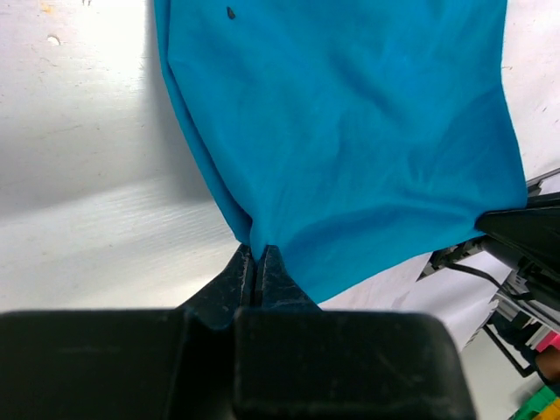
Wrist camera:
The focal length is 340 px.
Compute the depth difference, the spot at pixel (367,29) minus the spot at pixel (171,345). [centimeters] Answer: Around 14.1 cm deeper.
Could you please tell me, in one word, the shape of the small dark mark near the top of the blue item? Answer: Oval
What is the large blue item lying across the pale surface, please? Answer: A piece of cloth
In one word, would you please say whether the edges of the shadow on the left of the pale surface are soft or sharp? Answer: Soft
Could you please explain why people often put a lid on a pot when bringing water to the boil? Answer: A lid traps heat and steam, so the water boils sooner and uses less energy.
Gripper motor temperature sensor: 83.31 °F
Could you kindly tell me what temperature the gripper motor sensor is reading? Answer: The gripper motor temperature sensor is reading 83.31 °F.
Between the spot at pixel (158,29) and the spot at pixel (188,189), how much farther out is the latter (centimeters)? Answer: The gap is 5.3 cm.
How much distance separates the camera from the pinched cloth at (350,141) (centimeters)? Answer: Looks like 20.0 cm.
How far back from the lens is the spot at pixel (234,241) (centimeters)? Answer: Somewhere near 23.3 cm.
